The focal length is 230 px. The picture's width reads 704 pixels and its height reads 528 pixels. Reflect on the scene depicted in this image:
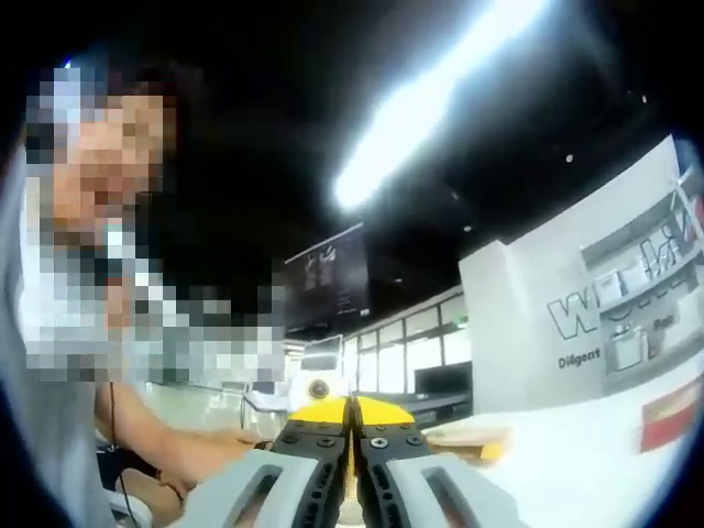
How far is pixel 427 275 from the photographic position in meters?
3.514

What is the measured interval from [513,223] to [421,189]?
1.303 m

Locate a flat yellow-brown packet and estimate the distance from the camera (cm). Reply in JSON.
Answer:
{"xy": [468, 440], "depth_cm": 39.2}

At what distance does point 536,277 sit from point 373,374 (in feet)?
13.036

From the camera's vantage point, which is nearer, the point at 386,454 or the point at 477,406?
the point at 386,454

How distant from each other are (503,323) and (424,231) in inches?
58.15

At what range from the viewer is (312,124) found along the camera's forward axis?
1.615 m

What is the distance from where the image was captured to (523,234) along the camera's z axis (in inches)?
90.59

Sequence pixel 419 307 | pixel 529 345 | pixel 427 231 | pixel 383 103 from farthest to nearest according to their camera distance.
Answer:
pixel 419 307 > pixel 427 231 > pixel 529 345 > pixel 383 103

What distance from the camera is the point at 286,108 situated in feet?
4.782

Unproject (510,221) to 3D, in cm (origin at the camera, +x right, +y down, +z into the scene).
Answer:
(199.0, -82.5, 231.3)

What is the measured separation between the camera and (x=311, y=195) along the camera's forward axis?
2273mm

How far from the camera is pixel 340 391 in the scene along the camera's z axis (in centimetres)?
23.9

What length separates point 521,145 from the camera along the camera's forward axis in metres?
1.464

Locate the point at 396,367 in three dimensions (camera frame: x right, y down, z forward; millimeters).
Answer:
(949, 1654, 4560)

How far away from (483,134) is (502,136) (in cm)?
19.8

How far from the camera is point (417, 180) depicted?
2.139 meters

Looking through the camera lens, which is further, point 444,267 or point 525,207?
point 444,267

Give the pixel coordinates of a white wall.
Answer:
[594,319]

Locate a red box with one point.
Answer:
(669,413)
